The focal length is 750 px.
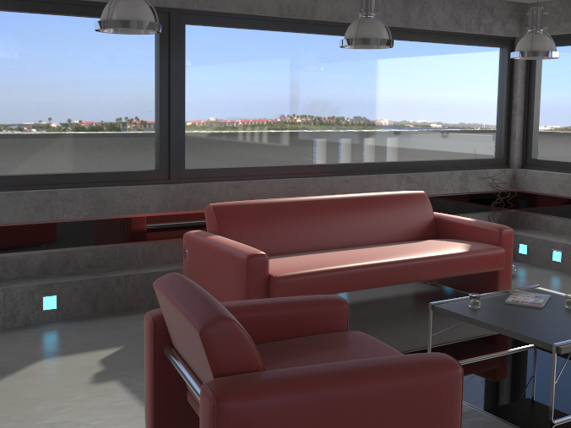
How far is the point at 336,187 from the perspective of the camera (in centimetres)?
733

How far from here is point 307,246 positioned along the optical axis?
612 cm

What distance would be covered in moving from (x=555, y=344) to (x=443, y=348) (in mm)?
1340

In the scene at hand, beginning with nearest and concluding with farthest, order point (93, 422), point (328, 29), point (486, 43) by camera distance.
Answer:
point (93, 422), point (328, 29), point (486, 43)

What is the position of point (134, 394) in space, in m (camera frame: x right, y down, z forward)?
(-0.86, 1.03, 4.30)

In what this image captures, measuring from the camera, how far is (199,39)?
651cm

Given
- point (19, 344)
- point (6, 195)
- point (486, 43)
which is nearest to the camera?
point (19, 344)

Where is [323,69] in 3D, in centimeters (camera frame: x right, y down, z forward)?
(37, -141, 725)

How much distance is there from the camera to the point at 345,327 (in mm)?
3879

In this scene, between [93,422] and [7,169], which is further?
[7,169]

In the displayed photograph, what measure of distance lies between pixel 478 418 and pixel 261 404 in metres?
1.87

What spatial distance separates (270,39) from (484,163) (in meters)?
3.07

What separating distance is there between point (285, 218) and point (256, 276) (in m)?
1.11

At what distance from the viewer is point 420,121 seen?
7992 millimetres

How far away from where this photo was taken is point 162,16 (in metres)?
6.24

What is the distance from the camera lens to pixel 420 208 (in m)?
6.83

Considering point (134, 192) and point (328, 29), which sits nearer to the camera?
point (134, 192)

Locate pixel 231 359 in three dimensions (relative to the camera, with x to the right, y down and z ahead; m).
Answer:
(-0.20, 0.53, 2.78)

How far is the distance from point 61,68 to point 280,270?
8.01 ft

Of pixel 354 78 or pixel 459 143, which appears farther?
pixel 459 143

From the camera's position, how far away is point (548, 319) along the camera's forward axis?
4470mm

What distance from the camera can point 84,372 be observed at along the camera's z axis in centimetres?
463

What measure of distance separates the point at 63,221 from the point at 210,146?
149cm
